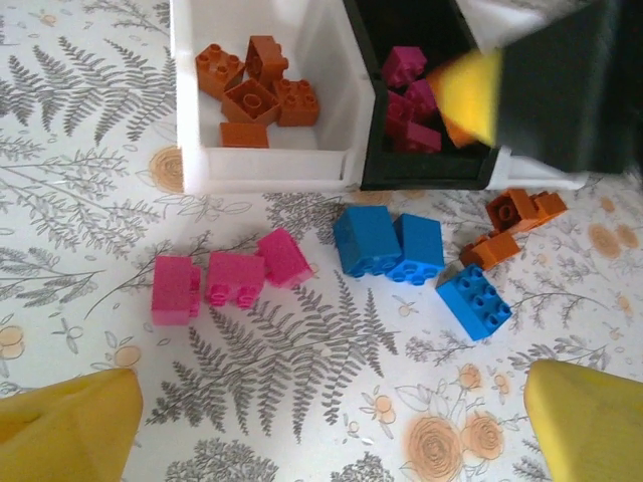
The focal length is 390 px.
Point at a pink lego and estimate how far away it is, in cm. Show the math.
Location: (288, 268)
Edges: (267, 268), (299, 250)
Size in the image = sqrt((299 - 267)^2 + (268 - 250)^2) = 37 px
Real size: about 2.2 cm
Distance = focal length * real size / size in the image = 390 * 2.2 / 37 = 23.2 cm
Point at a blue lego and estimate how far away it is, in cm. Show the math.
Location: (469, 296)
Edges: (456, 276), (495, 330)
Size in the image = sqrt((495 - 456)^2 + (330 - 276)^2) = 67 px
Real size: about 4.6 cm
Distance = focal length * real size / size in the image = 390 * 4.6 / 67 = 26.8 cm
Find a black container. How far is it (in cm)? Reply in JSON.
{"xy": [432, 25], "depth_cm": 36.3}
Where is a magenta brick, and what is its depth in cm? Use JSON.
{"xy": [403, 67], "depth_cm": 36.4}
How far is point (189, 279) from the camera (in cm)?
21.3
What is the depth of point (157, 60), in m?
0.310
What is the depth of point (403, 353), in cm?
26.9
